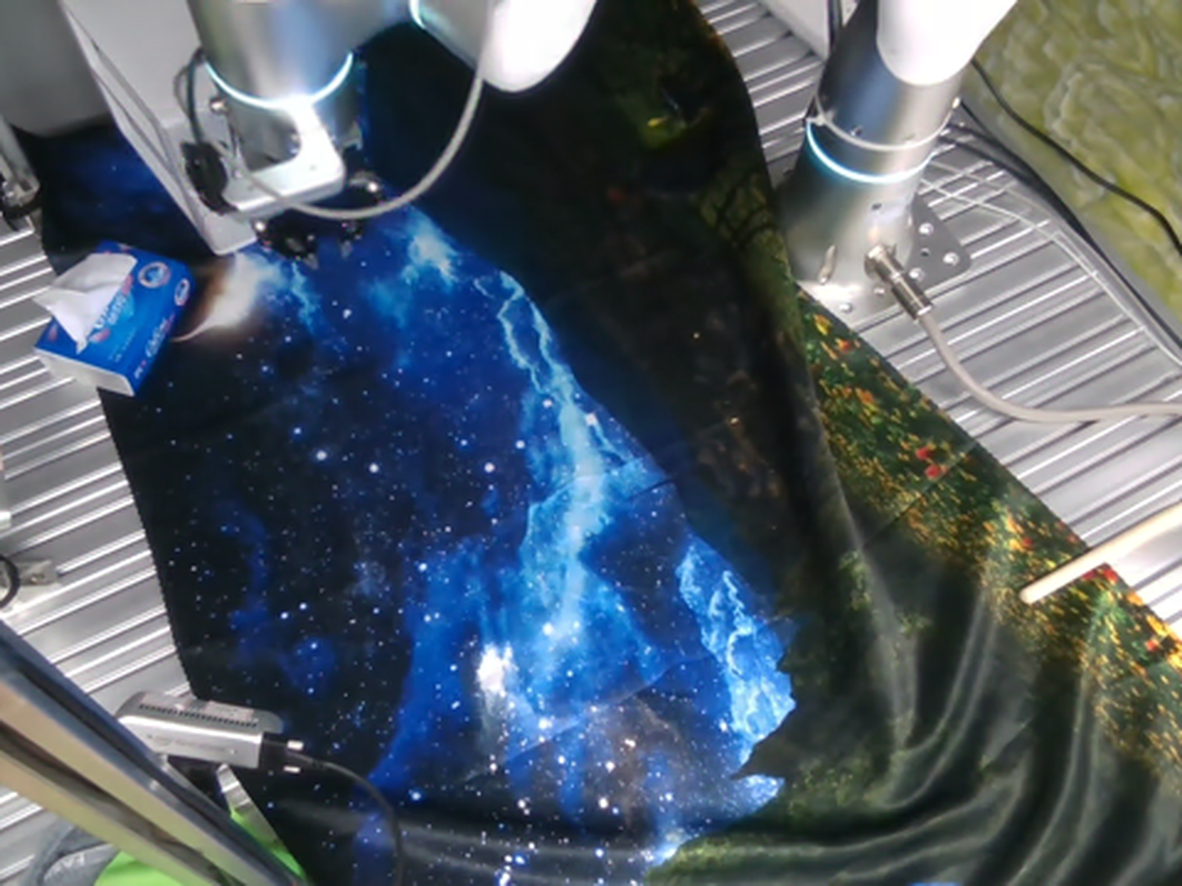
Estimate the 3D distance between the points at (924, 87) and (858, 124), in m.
0.070
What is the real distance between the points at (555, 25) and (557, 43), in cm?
1.9
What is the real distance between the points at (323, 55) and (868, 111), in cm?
50.6
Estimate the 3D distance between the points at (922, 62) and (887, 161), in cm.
12.1
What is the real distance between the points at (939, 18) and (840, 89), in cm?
13.0
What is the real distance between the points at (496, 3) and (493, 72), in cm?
4.4
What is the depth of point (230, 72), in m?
0.737
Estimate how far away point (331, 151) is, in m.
0.838
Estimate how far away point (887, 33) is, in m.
0.924
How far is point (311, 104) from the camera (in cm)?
77.8
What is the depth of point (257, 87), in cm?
74.5
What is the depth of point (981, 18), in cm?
91.1
